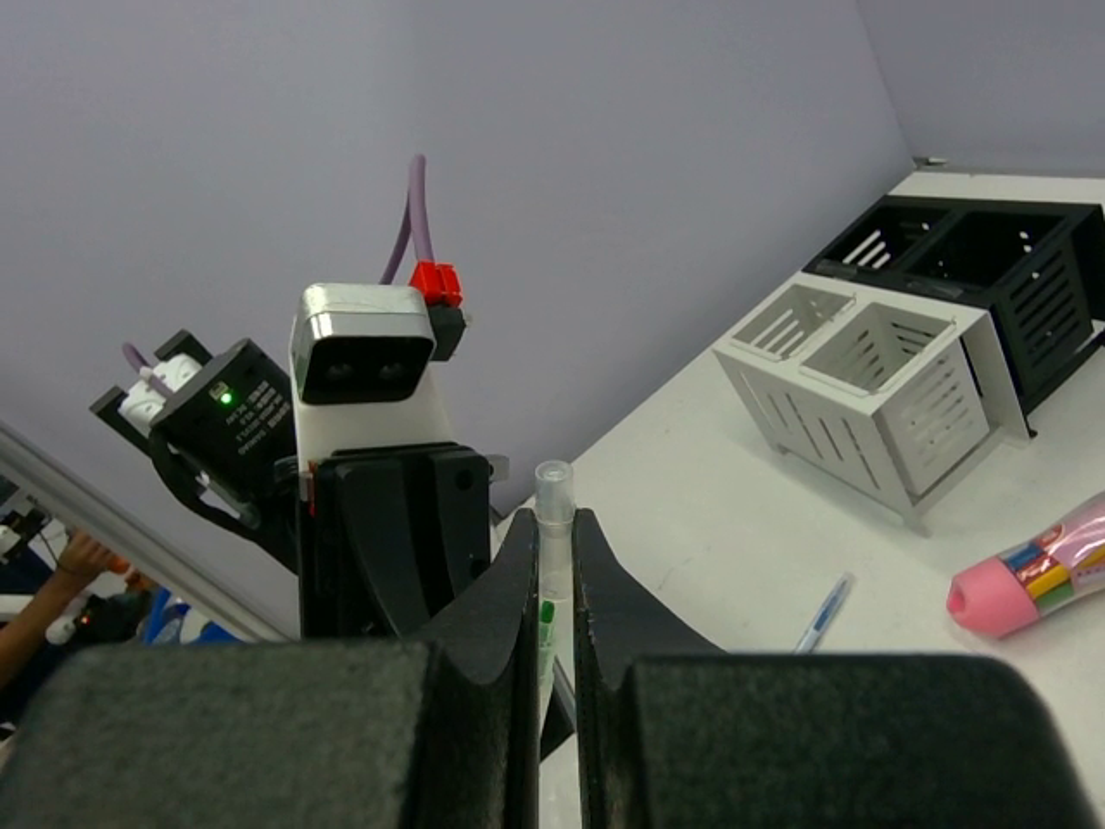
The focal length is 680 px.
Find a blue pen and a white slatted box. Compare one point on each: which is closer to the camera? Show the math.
Blue pen: pixel (838, 594), depth ≈ 49.9 cm
White slatted box: pixel (884, 398), depth ≈ 43.1 cm
Compare the depths: 43.1 < 49.9
Answer: white slatted box
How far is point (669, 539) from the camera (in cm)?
64.6
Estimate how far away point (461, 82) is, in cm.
69.9
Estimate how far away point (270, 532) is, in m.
0.338
